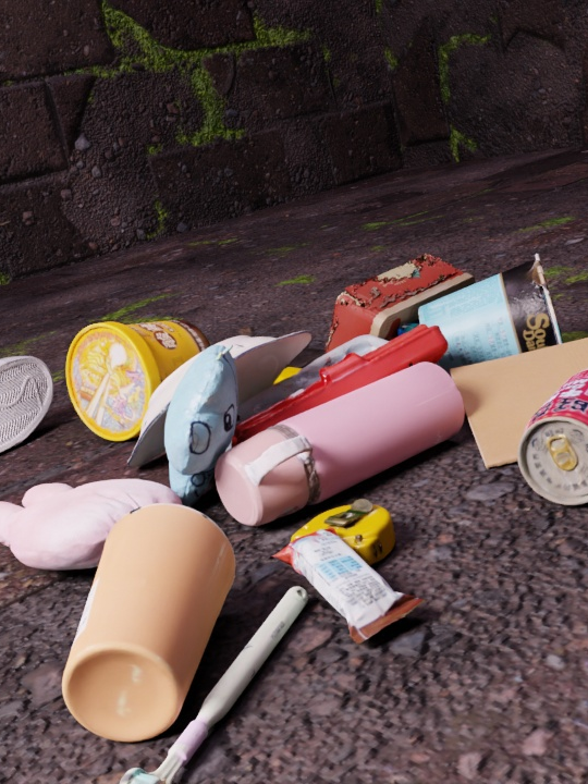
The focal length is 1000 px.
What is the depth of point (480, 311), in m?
0.863
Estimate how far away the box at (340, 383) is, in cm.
85.8
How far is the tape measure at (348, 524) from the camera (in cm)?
63.5
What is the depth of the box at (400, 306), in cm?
103.4
